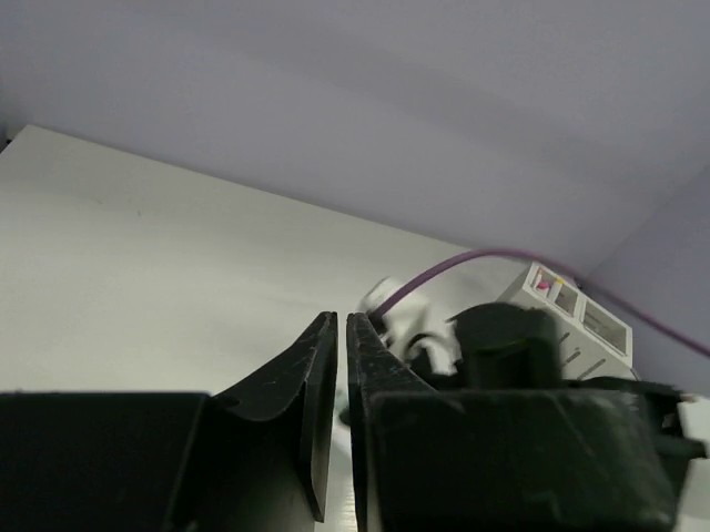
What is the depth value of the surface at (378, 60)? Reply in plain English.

The camera is 64 cm from the surface at (378, 60).

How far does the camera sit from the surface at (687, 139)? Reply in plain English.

It's 81 cm away.

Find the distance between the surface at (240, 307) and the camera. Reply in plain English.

That's 56 cm.

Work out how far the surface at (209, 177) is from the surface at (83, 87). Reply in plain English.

About 21 cm, straight-line.

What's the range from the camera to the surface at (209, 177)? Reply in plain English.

About 72 cm from the camera.

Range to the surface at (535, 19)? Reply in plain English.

It's 63 cm away.

